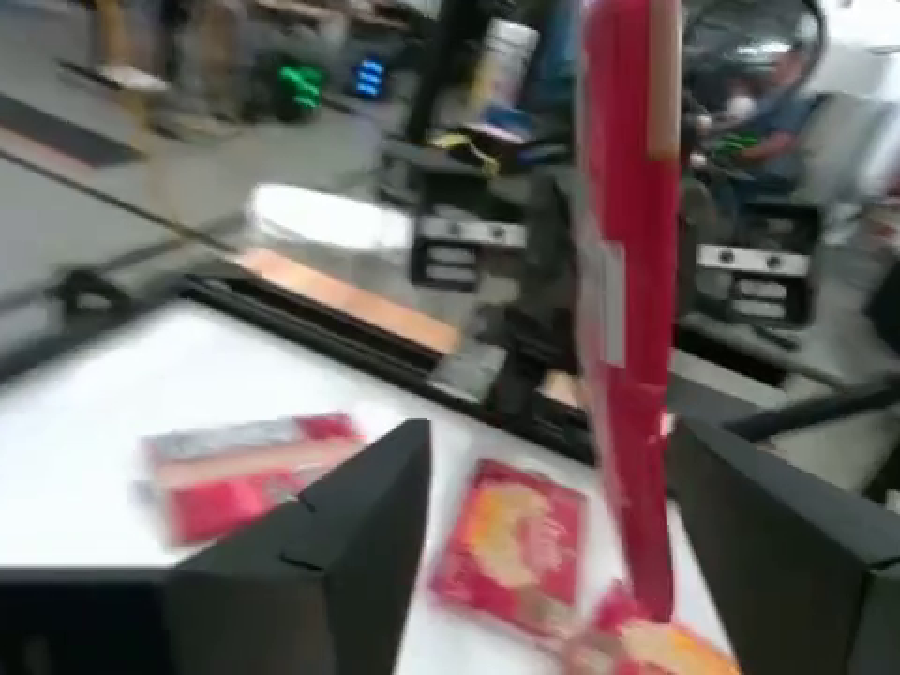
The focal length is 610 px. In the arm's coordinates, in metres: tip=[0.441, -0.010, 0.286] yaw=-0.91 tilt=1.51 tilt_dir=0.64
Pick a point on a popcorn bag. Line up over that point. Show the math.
Popcorn bag: pixel (507, 574)
Going straight down, the gripper lands at: (548, 449)
Error right in the picture ~ 0.084 m (as if seen from straight overhead; perspective puts the point's pixel left of the landing spot)
Error up in the picture ~ 0.239 m (as if seen from straight overhead; perspective puts the point's pixel below the landing spot)
Picture right, in the arm's axes = (cos(yaw), sin(yaw)) = (cos(-0.91), sin(-0.91)) = (0.614, -0.790)
Picture up, in the arm's axes = (-sin(yaw), cos(yaw)) = (0.790, 0.614)
Move = error right * picture right + error up * picture up = 0.084 * (0.614, -0.790) + 0.239 * (0.790, 0.614) = (0.240, 0.080) m
Goal = tip + move = (0.441, -0.010) + (0.240, 0.080) = (0.681, 0.070) m
Distance to move = sqrt(0.240**2 + 0.080**2) = 0.253 m
Lined up before the move (within 0.02 m)? 0.253 >= 0.02, so no
